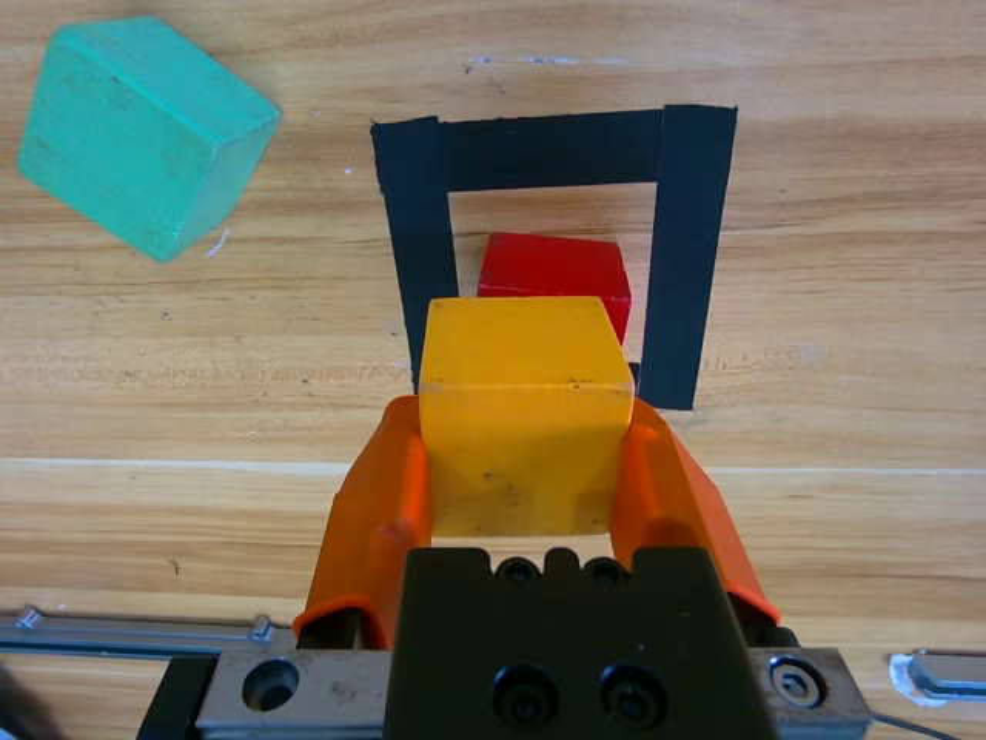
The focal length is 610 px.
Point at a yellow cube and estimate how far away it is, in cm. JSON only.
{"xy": [524, 418], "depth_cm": 11.9}
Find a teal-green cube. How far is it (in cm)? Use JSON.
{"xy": [147, 131], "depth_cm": 14.0}
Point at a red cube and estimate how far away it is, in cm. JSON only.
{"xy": [555, 272], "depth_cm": 16.8}
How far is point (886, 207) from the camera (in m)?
0.174
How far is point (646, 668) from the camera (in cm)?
6.5
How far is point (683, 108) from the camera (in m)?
0.164
